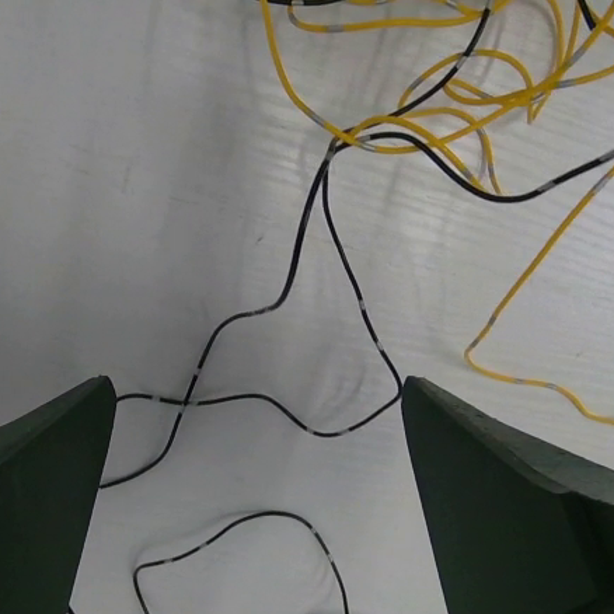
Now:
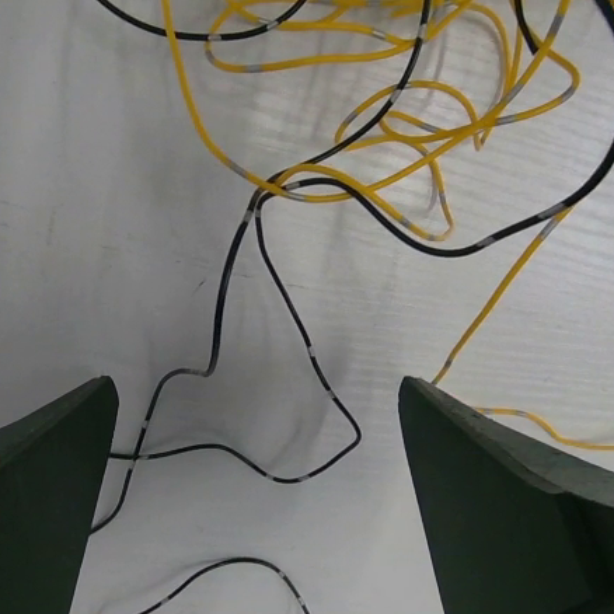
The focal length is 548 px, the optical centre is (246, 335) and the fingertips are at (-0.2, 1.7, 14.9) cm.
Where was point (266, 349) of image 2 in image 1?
[319, 302]
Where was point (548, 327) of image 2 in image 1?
[583, 303]
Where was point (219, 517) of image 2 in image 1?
[259, 468]
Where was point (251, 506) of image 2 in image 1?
[291, 459]
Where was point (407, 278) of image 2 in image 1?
[455, 239]
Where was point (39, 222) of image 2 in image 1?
[116, 171]
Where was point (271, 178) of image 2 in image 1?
[346, 130]
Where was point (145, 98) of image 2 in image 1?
[222, 60]
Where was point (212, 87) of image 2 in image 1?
[290, 49]
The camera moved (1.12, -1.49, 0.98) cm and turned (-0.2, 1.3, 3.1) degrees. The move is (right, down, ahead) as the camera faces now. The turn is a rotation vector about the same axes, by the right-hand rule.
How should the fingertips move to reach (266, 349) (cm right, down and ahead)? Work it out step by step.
Match in image 1: (319, 302)
Lens distortion: small
With the camera's turn undone = (319, 302) rotated by (0.2, -1.3, -3.1) degrees = (304, 297)
Disparity in y = 297 − 349 = -52 px
Pixels from centre = 297 − 335 = -38 px
Depth = (focal length × move down − pixels from centre × move ahead) / disparity = (548 × (-1.49) − (-38) × 0.98) / (-52) = (-816.52 − (-37.24)) / (-52) = -779.28 / (-52) = 15.0 cm
Right of the camera = (x − centre x) × depth / focal length = (266 − 246) × 15.0 / 548 = 0.5 cm
Down from the camera = (y − centre y) × depth / focal length = (349 − 335) × 15.0 / 548 = 0.4 cm
Offset = (right, down, depth) − fingertips = (0.5, 0.4, 15.0) − (-0.2, 1.7, 14.9) = (0.7, -1.3, 0.1) cm
Would the fingertips close on that exact spot? maybe
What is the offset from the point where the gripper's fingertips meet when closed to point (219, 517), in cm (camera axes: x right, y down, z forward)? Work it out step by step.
Match in image 1: (259, 468)
Lens distortion: small
With the camera's turn undone = (259, 468) rotated by (0.2, -1.3, -3.1) degrees = (254, 465)
Disparity in y = 465 − 517 = -52 px
Pixels from centre = 465 − 335 = 130 px
Depth = (focal length × move down − pixels from centre × move ahead) / disparity = (548 × (-1.49) − 130 × 0.98) / (-52) = (-816.52 − 127.4) / (-52) = -943.92 / (-52) = 18.2 cm
Right of the camera = (x − centre x) × depth / focal length = (219 − 246) × 18.2 / 548 = -0.9 cm
Down from the camera = (y − centre y) × depth / focal length = (517 − 335) × 18.2 / 548 = 6.0 cm
Offset = (right, down, depth) − fingertips = (-0.9, 6.0, 18.2) − (-0.2, 1.7, 14.9) = (-0.7, 4.3, 3.3) cm
Would the fingertips close on that exact spot? no
